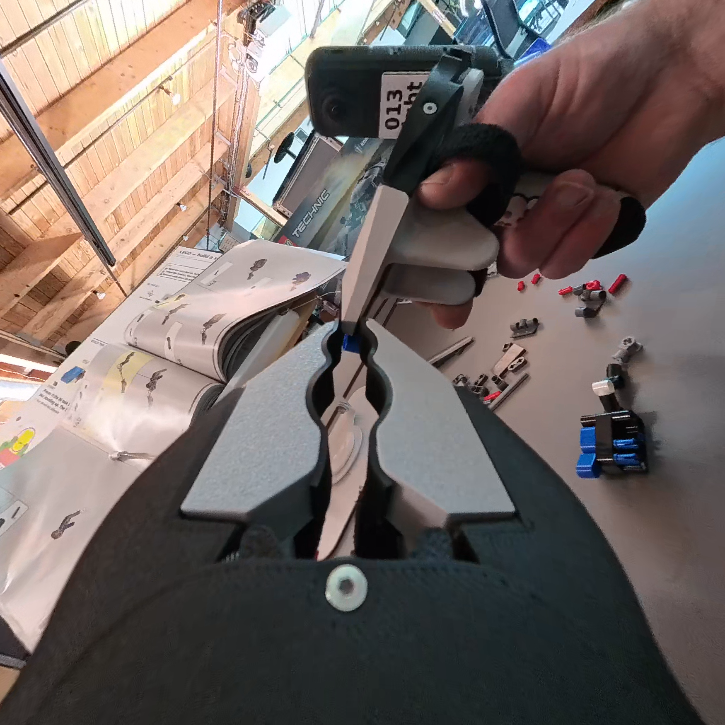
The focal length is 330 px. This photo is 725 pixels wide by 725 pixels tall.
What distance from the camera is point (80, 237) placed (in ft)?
12.344

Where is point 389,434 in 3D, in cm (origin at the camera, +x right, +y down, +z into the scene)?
(0.6, 1.7, 8.0)

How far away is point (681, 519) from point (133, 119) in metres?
5.434

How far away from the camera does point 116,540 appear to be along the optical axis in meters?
0.058

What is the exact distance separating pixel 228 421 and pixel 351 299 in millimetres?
81

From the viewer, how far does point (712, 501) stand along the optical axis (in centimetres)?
14.9

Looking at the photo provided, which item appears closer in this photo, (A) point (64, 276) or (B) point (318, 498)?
(B) point (318, 498)

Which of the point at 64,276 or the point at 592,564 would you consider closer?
the point at 592,564

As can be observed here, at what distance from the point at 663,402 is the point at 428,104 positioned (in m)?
0.192

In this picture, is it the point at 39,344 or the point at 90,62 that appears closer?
the point at 90,62

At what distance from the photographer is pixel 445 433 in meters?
0.081

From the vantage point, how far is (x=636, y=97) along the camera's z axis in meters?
0.145

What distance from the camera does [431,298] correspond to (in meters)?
0.178

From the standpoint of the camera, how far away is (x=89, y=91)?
116.48 inches

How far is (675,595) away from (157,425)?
0.389 m

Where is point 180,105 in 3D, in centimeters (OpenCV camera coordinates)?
(-244.3, -345.1, 429.6)

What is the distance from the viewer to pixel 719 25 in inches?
5.08

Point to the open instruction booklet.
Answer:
[193,329]
